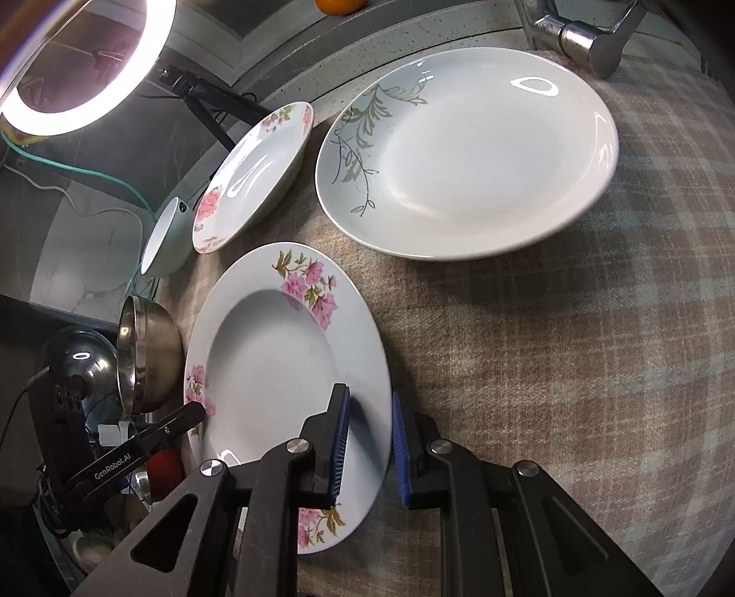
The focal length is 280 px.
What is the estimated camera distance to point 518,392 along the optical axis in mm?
112

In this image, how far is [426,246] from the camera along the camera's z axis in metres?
0.12

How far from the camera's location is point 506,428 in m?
0.11

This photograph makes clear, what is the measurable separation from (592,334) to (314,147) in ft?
0.83

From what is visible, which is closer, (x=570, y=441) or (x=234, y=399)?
(x=570, y=441)

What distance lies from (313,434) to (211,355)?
16.2 centimetres

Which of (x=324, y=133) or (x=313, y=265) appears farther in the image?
(x=324, y=133)

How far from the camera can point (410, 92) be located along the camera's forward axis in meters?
0.16

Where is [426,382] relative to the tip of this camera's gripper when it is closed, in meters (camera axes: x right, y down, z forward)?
(0.027, -0.005, 0.005)

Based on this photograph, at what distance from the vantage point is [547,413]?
0.10 m

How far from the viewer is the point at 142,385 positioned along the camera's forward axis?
0.21 m

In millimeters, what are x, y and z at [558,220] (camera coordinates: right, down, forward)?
(72, -38, 86)

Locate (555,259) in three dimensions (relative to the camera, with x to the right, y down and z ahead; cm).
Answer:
(8.7, -2.8, 11.1)

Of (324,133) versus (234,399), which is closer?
(234,399)

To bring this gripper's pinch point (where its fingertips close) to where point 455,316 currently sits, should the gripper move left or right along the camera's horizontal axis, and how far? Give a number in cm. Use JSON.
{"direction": "right", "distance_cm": 4.0}

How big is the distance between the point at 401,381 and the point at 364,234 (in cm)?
7.6

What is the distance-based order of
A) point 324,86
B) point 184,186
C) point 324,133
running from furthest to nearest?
point 184,186 > point 324,86 > point 324,133

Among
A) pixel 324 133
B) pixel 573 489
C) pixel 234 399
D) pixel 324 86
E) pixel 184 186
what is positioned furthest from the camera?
pixel 184 186

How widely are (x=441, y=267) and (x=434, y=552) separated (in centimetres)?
15.4

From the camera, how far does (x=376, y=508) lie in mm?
133

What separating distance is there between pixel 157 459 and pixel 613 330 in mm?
402

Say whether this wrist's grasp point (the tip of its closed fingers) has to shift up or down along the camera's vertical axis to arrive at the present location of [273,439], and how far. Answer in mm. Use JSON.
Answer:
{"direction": "down", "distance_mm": 43}

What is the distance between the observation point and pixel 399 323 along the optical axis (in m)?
0.15

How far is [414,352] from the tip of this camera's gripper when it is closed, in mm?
31

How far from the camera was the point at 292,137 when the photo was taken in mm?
234

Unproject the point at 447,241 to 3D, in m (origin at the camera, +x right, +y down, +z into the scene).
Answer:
(0.036, -0.036, 0.124)

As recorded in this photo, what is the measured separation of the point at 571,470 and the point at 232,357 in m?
0.23
